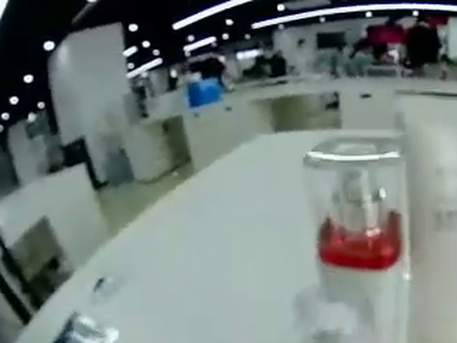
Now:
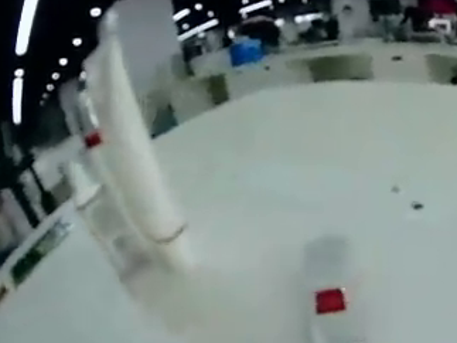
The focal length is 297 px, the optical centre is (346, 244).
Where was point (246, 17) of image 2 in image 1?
[190, 55]
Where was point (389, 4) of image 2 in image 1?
[337, 38]
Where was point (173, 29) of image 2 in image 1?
[123, 66]
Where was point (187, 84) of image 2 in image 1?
[141, 127]
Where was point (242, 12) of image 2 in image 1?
[186, 49]
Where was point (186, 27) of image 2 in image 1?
[131, 66]
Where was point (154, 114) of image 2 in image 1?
[106, 159]
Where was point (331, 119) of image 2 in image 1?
hidden
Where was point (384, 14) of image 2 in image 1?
[331, 48]
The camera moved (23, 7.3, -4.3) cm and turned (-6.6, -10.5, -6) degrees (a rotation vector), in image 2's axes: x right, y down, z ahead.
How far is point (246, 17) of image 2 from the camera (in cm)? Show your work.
Same point in image 1: (190, 55)
Lens distortion: too large to triangulate
Depth by eye ≈ 371.4 cm
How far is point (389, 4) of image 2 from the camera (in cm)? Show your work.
Same point in image 1: (337, 38)
Lens distortion: too large to triangulate
Depth by eye ≈ 354.9 cm
